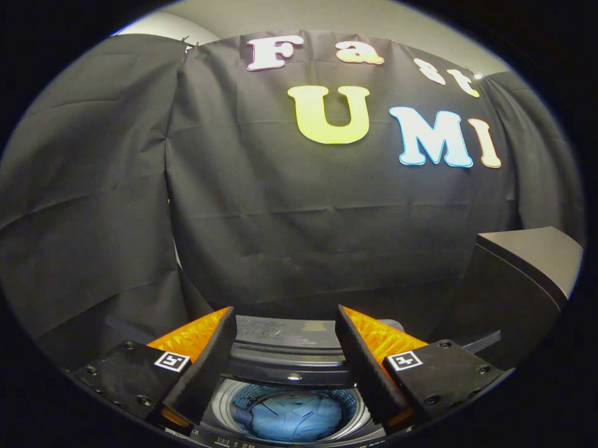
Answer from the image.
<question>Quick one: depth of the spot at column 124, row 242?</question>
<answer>It's roughly 45.1 cm from the lens.</answer>
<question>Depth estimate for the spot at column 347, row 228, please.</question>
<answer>Somewhere near 75.0 cm.</answer>
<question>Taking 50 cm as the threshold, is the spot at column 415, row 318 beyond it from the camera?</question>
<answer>yes</answer>
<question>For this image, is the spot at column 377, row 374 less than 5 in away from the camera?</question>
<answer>yes</answer>
